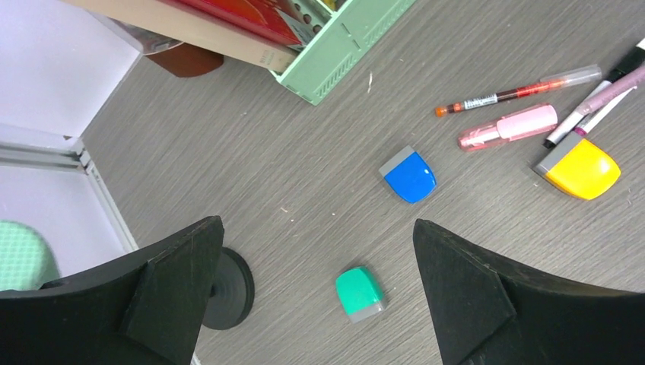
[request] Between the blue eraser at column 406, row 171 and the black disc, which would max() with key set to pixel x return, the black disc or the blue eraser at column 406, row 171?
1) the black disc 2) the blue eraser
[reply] 2)
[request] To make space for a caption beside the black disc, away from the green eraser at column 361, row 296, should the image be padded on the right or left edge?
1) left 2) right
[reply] 1)
